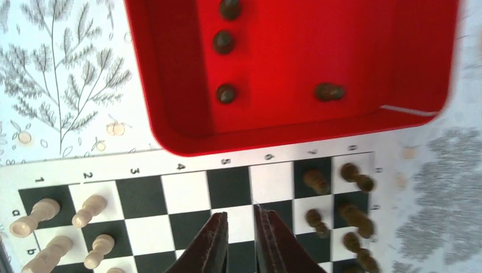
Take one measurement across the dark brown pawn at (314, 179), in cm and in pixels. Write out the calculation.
Actual span ~ 2.4 cm
Edge pixels: (306, 171), (327, 192)
Span in the image = sqrt((327 - 306)**2 + (192 - 171)**2) = 30 px
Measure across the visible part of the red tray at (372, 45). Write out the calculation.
Actual span ~ 18.5 cm
Edge pixels: (141, 77), (449, 77)
Span in the image = 449 - 141 = 308 px
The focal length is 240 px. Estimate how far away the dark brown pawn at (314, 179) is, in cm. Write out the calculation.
Distance = focal length * actual span / span in the image = 240 * 2.4 / 30 = 19.2 cm
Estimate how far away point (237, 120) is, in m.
0.20
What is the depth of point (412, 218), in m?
0.24
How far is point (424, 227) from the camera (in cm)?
24.5
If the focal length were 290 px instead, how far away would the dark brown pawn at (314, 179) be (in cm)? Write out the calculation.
Distance = focal length * actual span / span in the image = 290 * 2.4 / 30 = 23.2 cm
